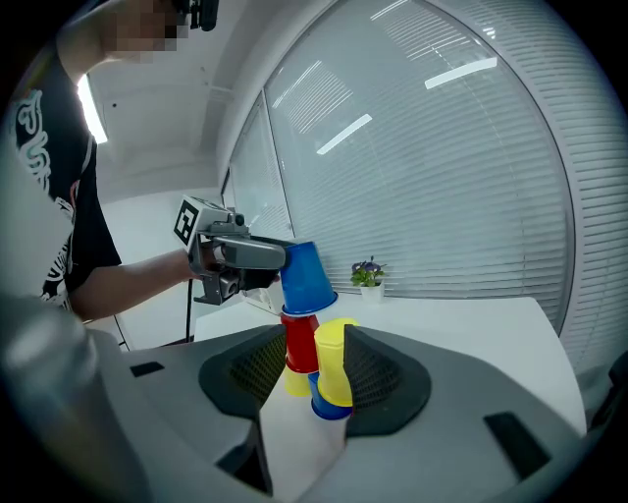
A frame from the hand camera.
farther item, the red cup seen at (297, 338) vs the yellow cup seen at (334, 363): the red cup
camera-nearest of pixel (452, 262) and pixel (330, 149): pixel (452, 262)
dist the yellow cup seen at (334, 363) to pixel (314, 237): 64.3 cm
more remote of pixel (314, 237) and pixel (340, 117): pixel (314, 237)
3D distance between pixel (340, 163) and pixel (452, 262): 51.8 cm
